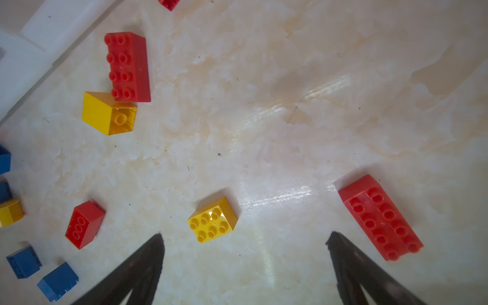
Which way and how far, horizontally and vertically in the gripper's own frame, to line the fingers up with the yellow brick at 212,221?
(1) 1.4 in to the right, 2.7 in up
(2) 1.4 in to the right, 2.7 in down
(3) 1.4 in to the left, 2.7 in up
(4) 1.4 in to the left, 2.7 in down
4
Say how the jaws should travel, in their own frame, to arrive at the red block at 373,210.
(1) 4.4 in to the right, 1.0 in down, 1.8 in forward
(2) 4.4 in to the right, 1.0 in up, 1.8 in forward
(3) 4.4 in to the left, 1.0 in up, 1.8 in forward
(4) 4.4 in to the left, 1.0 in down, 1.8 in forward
1
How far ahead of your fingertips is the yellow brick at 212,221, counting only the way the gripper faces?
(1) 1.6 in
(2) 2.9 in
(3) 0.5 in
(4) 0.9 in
2
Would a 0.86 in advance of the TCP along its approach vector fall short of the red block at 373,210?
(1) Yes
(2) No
1
